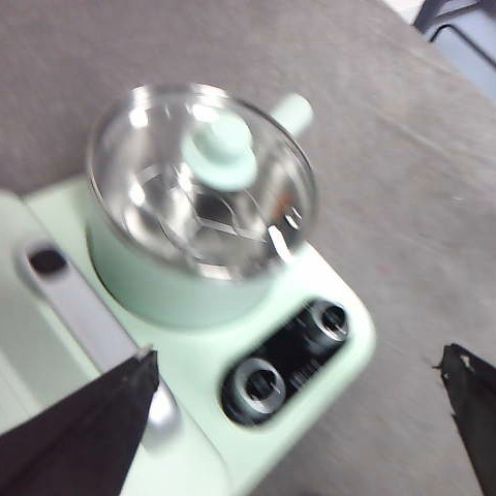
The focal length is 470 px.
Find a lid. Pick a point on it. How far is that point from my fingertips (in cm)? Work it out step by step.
Where the fingertips would meet: pixel (304, 361), depth ≈ 12.3 cm
Lid: pixel (200, 178), depth ≈ 29.8 cm
Ahead = object depth − fingertip depth = 29.8 − 12.3 = 17.5 cm
Right of the fingertips ≈ -6.5 cm
Down from the fingertips ≈ -7.4 cm
Total distance = √(ahead² + right² + down²) = √(17.5² + (-6.5)² + (-7.4)²) = 20.1 cm
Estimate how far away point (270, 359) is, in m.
0.357
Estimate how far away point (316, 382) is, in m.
0.365
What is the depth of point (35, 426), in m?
0.085
